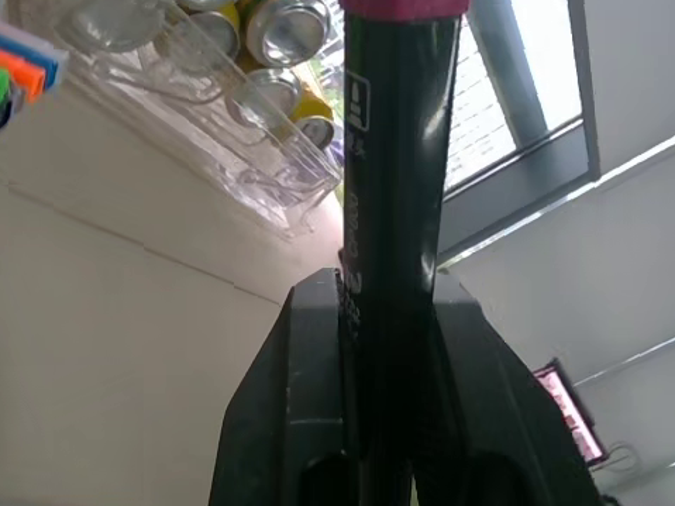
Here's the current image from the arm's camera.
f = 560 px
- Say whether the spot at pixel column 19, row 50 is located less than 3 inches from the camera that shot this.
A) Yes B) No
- B) No
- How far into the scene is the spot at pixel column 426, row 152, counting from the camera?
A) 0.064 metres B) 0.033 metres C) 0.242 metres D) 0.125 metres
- A) 0.064 metres
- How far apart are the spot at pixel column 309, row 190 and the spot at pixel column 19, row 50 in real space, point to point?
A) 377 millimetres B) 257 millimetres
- A) 377 millimetres
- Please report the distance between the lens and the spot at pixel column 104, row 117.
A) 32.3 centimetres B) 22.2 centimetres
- A) 32.3 centimetres
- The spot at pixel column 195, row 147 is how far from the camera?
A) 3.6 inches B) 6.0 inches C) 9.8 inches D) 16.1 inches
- D) 16.1 inches
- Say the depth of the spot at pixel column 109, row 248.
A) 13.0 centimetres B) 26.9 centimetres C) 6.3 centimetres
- B) 26.9 centimetres
